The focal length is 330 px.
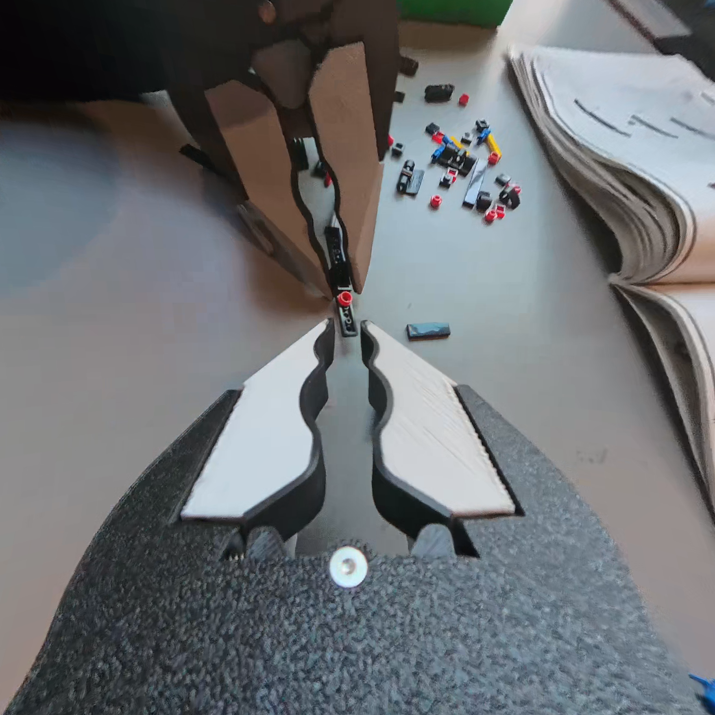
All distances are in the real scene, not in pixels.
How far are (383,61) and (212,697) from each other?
0.594 ft

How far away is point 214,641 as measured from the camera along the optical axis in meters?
0.043

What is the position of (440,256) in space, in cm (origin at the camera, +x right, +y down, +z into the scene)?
(5.2, -6.4, 20.8)

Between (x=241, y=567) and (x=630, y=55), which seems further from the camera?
(x=630, y=55)

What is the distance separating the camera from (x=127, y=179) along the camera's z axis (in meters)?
0.202

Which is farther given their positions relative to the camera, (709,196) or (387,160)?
(387,160)

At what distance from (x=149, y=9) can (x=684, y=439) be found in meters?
0.309

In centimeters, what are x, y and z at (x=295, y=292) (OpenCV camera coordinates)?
(-3.6, -3.7, 18.6)

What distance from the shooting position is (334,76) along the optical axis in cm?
12.8

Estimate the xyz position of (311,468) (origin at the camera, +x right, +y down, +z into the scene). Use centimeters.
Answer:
(-1.0, 2.4, 7.1)

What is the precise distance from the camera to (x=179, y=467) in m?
0.071

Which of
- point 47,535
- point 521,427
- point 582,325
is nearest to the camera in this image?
point 47,535

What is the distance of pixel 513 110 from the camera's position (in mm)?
275

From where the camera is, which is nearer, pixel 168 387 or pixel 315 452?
pixel 315 452

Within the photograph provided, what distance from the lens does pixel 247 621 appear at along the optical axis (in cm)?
4.5

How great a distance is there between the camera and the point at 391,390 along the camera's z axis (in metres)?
0.095

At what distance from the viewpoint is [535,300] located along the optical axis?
0.669 ft

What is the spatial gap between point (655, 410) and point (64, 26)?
397 mm

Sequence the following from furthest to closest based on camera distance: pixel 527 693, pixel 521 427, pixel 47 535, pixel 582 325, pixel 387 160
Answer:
1. pixel 387 160
2. pixel 582 325
3. pixel 521 427
4. pixel 47 535
5. pixel 527 693

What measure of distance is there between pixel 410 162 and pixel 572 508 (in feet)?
0.754

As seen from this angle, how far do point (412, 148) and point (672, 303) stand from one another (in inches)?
7.53

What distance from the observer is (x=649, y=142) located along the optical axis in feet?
0.781

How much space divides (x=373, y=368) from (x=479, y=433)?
0.120ft
